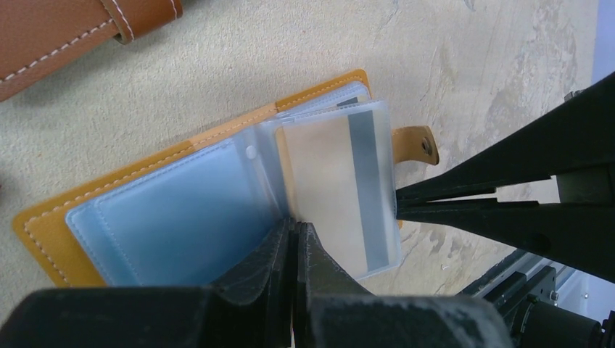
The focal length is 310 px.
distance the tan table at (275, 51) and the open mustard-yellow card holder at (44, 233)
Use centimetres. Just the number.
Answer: 11.1
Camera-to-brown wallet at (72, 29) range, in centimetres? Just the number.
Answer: 8.4
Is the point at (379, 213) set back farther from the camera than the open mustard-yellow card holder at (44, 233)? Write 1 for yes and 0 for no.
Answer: 1
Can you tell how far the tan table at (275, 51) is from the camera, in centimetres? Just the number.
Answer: 14.3
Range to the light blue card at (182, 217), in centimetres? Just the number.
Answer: 12.1
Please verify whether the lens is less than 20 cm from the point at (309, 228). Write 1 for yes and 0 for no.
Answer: 1
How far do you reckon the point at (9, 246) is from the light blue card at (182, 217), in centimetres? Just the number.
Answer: 5.0
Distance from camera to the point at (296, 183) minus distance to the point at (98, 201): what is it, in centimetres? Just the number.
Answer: 3.6
